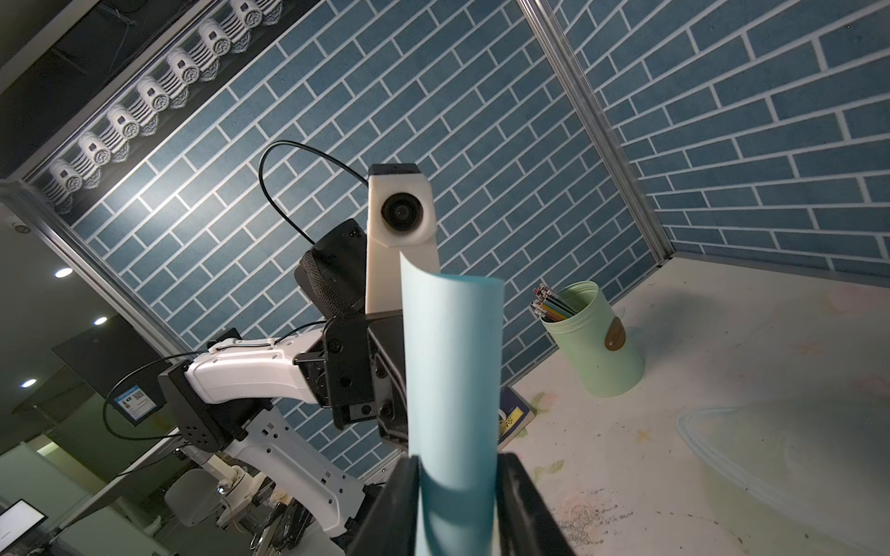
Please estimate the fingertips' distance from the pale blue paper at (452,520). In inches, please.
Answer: 0.5 in
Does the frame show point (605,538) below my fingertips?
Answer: yes
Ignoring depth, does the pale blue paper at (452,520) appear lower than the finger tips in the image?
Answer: yes
